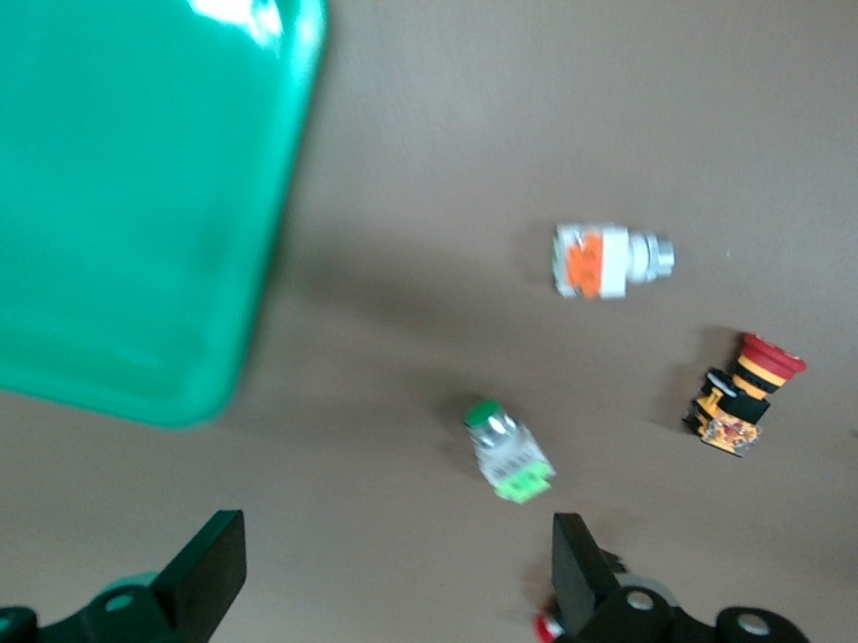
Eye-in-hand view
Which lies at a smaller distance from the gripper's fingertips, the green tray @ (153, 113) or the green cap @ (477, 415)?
green cap
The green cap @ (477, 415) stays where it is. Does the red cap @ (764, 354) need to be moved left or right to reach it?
left
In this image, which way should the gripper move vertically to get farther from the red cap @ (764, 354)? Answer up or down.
down
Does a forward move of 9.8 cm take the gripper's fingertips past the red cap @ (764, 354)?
no
